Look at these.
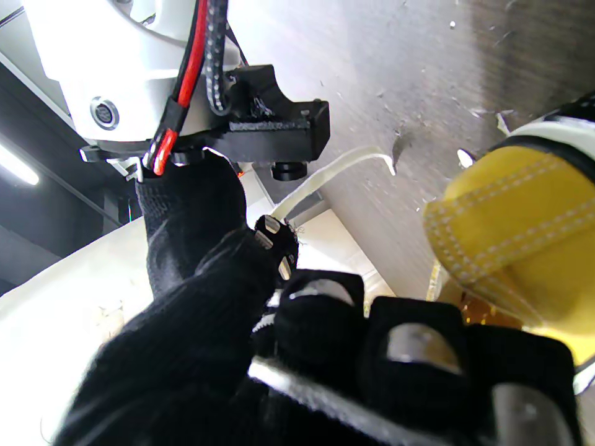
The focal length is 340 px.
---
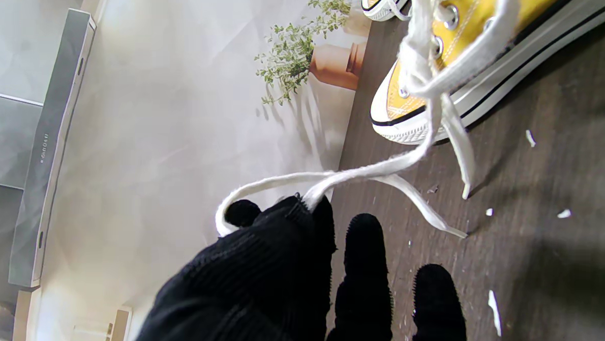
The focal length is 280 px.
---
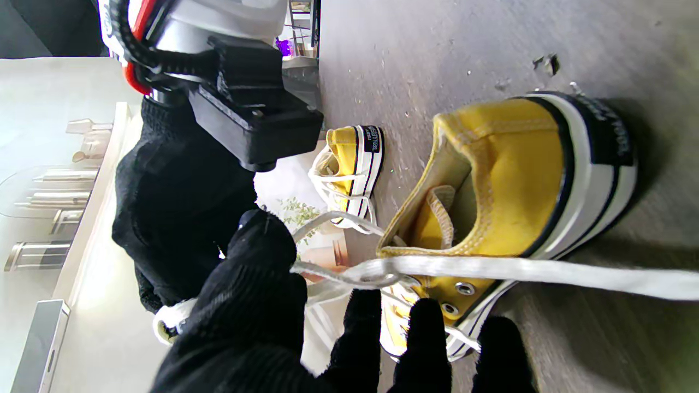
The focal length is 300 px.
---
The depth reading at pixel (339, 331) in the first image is 3 in.
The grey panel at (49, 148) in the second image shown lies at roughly 20 in from the camera.
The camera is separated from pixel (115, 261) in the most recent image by 23 in.
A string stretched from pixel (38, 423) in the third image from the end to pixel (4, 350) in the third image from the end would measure 8 in.
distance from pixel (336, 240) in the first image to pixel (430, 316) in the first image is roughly 25 in
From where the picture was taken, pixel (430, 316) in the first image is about 3 in away.
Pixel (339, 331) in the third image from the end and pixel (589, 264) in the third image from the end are 2 in apart.
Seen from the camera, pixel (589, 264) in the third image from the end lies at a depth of 3 in.
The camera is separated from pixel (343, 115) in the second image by 23 in.
